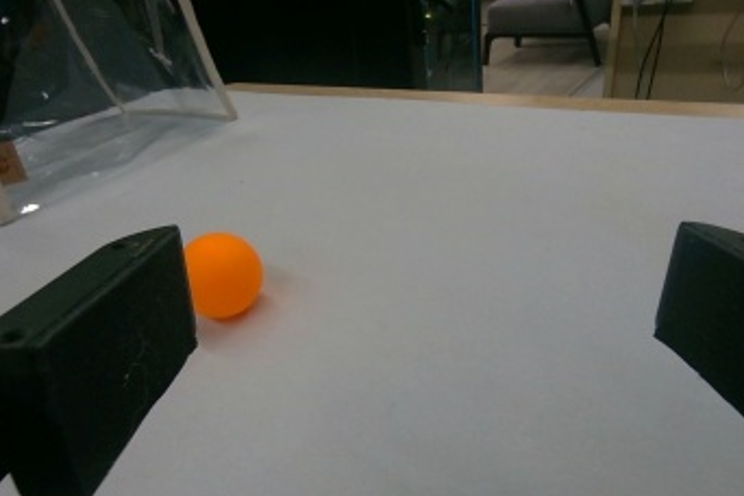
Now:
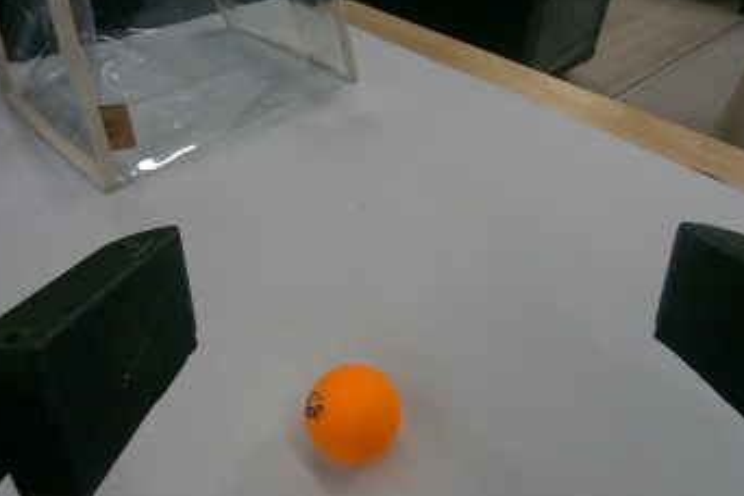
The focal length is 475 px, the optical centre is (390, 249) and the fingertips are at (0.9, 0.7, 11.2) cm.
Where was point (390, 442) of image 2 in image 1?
[262, 300]
